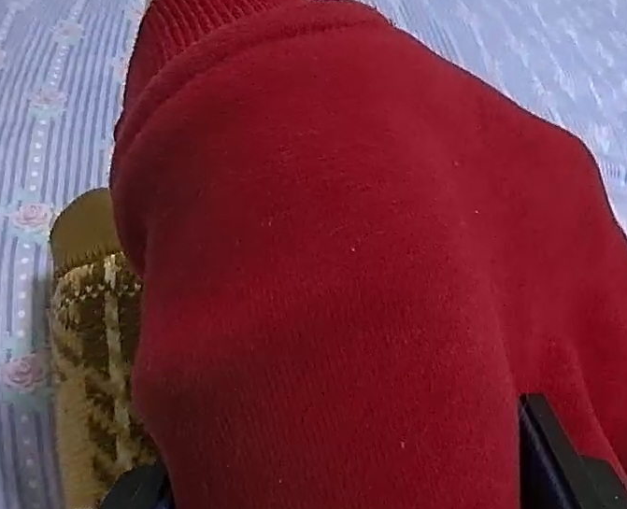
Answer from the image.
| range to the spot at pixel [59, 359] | 19.2 centimetres. |
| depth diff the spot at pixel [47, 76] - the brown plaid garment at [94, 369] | 15.5 centimetres. |
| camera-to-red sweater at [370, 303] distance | 9.4 centimetres. |
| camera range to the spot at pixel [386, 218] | 10.2 centimetres. |
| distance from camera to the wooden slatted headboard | Can't see any wooden slatted headboard. |
